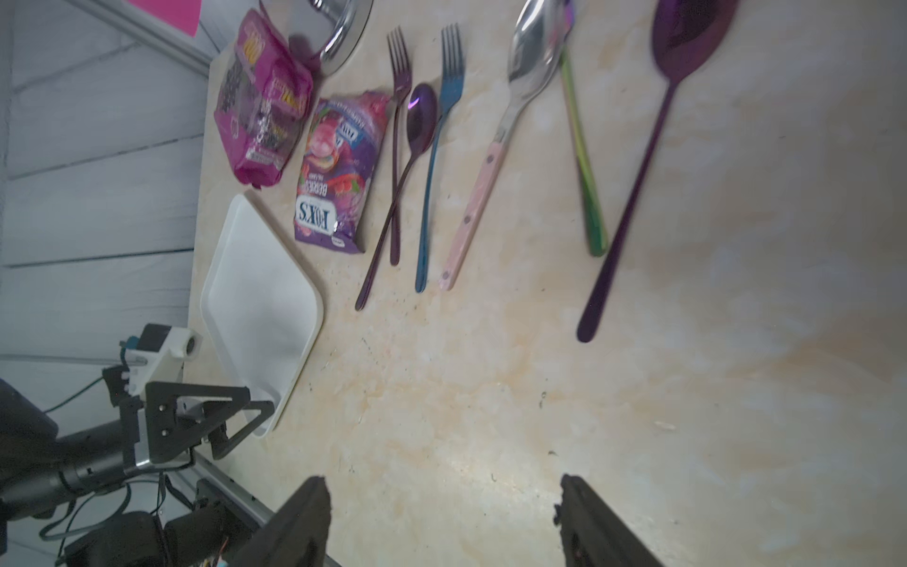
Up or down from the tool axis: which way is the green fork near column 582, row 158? up
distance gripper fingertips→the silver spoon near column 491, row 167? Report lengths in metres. approx. 0.213 metres
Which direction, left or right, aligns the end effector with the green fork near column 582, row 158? right
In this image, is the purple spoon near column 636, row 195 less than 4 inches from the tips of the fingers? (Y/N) N
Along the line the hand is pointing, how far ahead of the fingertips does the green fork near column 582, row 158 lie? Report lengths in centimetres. approx. 16.8 centimetres
